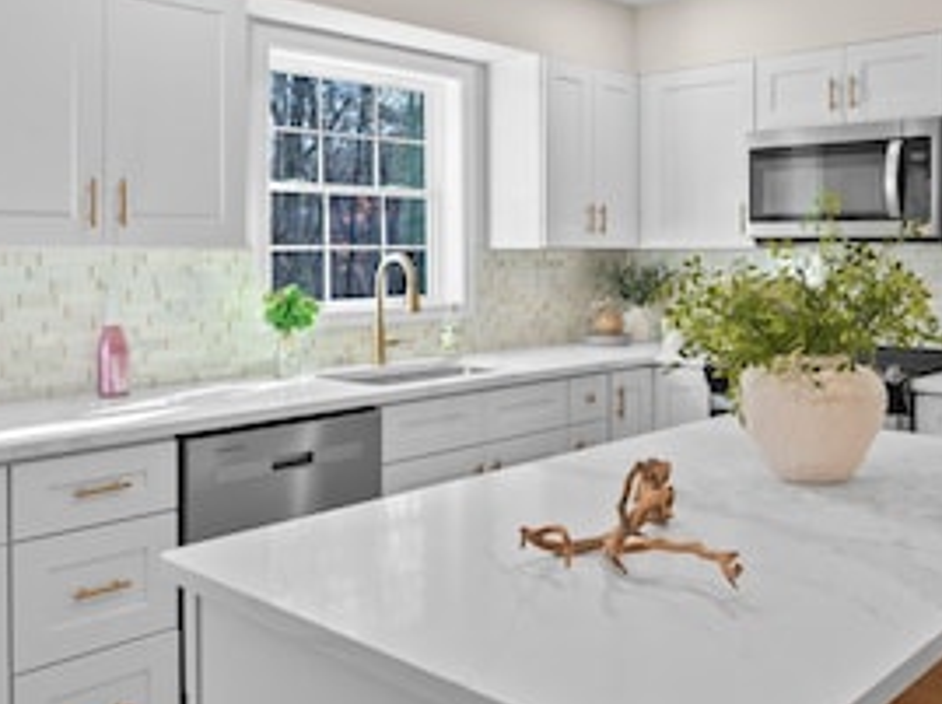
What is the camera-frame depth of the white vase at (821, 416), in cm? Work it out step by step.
Edges: (739, 418), (885, 418)
True size across the line of sight ≈ 25.7 cm
Size in the image = 885 - 739 = 146 px
Focal length ≈ 1010 px
Depth = focal length × true size / size in the image = 1010 × 25.7 / 146 = 177.8 cm
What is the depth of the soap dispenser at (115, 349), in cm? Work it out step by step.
Edges: (107, 308), (107, 400)
True size across the line of sight ≈ 27.3 cm
Size in the image = 400 - 308 = 92 px
Depth = focal length × true size / size in the image = 1010 × 27.3 / 92 = 299.7 cm
